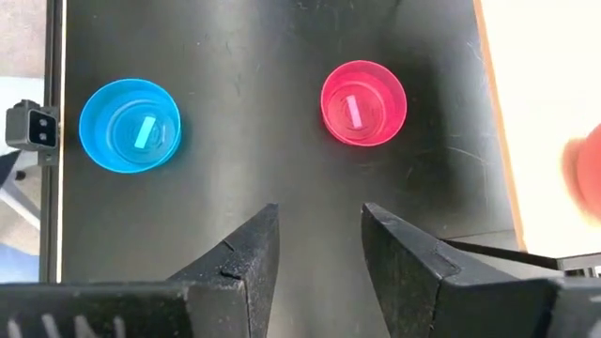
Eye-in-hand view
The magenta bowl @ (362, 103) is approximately twelve centimetres in width.
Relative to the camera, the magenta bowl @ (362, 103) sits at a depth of forty-five centimetres.
